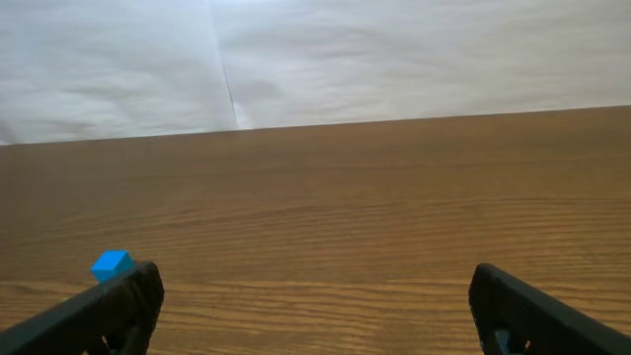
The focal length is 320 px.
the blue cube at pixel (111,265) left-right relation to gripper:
left
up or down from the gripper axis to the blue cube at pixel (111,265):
down
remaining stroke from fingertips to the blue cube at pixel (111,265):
17.2 centimetres
